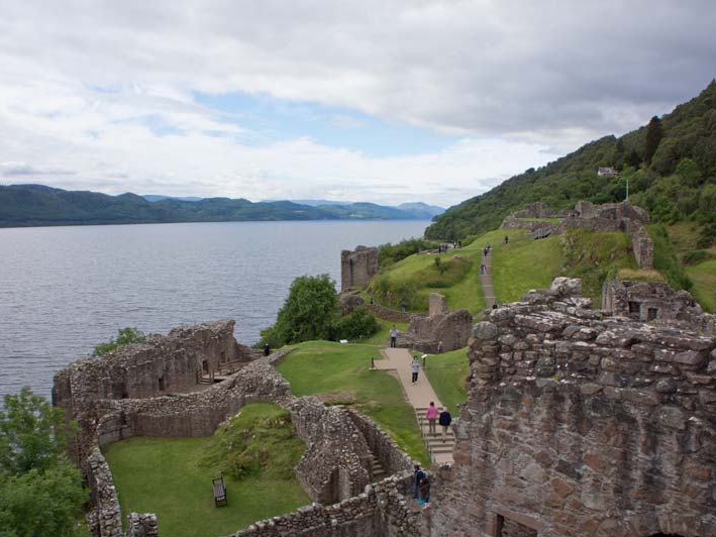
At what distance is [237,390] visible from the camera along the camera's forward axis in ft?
83.9

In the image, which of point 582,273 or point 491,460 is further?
point 582,273

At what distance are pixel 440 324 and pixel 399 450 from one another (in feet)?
69.8

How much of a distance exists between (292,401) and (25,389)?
33.1ft

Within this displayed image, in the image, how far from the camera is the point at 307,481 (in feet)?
59.5

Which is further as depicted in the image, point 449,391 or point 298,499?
point 449,391

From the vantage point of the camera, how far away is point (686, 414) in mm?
6310

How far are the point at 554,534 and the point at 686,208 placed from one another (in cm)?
7913

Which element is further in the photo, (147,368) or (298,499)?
(147,368)

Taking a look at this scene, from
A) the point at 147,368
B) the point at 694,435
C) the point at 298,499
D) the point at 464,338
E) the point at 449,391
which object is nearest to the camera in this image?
the point at 694,435

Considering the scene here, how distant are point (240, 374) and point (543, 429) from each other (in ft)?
71.1

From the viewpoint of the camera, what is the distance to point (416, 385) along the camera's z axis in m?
24.6

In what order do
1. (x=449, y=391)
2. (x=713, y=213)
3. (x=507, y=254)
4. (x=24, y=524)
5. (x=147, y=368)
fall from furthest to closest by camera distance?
(x=713, y=213) → (x=507, y=254) → (x=147, y=368) → (x=449, y=391) → (x=24, y=524)

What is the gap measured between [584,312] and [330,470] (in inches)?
475

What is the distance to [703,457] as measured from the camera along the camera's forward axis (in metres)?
6.21

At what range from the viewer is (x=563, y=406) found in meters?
7.32

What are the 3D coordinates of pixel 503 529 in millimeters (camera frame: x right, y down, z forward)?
(2272, 4082, 8259)

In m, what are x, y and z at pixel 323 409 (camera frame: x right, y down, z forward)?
(-1.30, 5.35, 20.02)

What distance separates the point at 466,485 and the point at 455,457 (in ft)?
1.50

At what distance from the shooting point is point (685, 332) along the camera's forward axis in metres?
6.64

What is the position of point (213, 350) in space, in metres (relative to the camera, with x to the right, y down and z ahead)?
(-9.52, 5.43, 34.78)

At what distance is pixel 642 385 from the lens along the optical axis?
6665 millimetres

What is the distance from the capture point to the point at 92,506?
69.3ft
